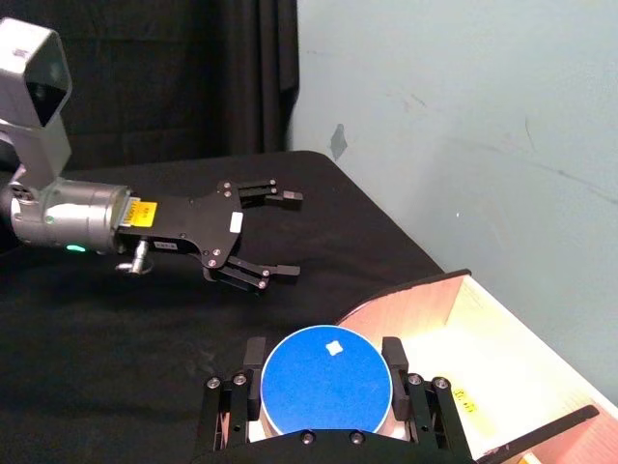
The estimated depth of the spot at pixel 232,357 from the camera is 14.6 inches.
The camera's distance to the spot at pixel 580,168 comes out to 12.7 inches.
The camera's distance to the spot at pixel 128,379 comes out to 13.6 inches.
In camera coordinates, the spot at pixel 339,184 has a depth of 27.3 inches.
